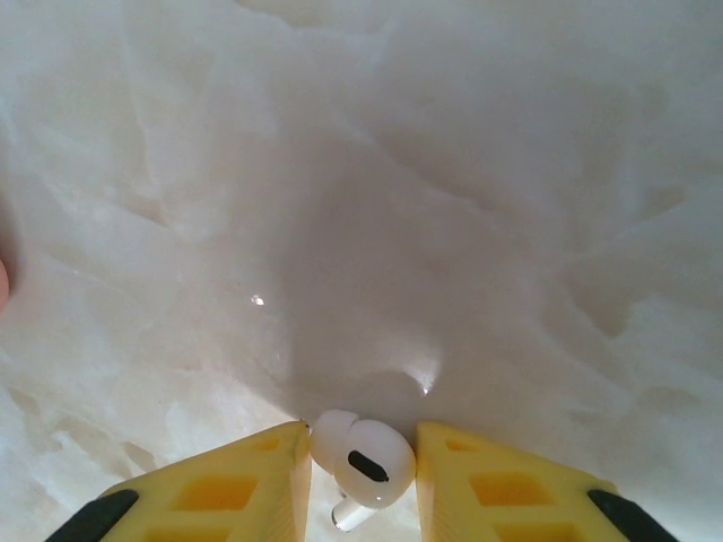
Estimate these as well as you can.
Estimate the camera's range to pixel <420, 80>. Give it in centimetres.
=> 6.7 cm
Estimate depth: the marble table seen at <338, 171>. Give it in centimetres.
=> 7.6 cm
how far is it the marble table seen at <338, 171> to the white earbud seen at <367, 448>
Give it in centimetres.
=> 5.3 cm
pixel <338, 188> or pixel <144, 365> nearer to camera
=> Pixel <338, 188>
